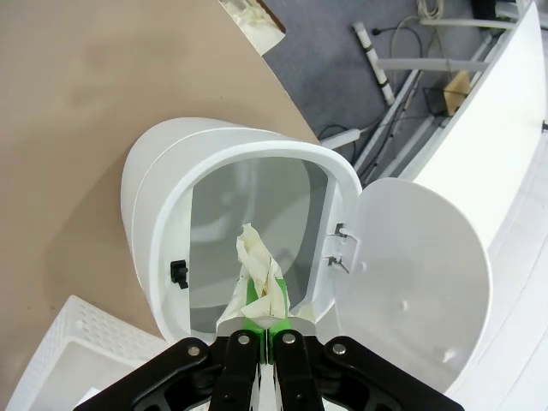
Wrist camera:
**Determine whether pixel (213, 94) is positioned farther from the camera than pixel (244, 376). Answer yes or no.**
Yes

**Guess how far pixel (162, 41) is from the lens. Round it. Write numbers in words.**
Twenty-one centimetres

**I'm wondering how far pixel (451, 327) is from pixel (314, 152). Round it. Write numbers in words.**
Eleven centimetres

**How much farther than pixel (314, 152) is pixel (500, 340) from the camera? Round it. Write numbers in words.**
Eighty-two centimetres

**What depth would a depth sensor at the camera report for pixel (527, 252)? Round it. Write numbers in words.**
One hundred twelve centimetres

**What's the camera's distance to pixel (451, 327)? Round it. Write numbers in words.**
Eleven centimetres

